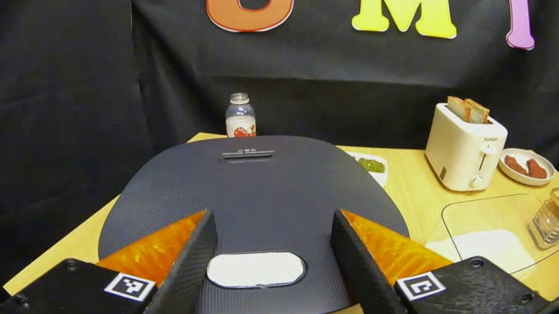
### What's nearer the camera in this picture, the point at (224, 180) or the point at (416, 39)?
point at (224, 180)

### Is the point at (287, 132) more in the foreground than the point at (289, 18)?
No

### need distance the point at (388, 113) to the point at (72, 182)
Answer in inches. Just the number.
41.2

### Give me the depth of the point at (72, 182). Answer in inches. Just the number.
25.3

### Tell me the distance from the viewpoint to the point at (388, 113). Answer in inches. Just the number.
29.7

